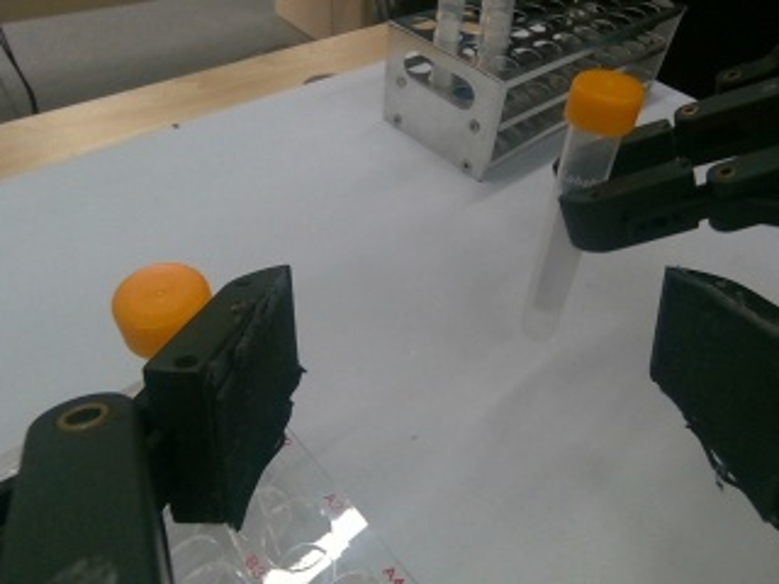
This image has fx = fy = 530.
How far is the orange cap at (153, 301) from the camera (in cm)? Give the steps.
Actual size ~ 2.1 cm
Edge pixels: (122, 334), (190, 265)
Size in pixels = sqrt((190 - 122)**2 + (334 - 265)**2) = 97 px
Distance = focal length * actual size / size in pixels = 530 * 2.1 / 97 = 11.5 cm
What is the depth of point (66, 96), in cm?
161.3
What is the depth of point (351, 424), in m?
0.231
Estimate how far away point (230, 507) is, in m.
0.071
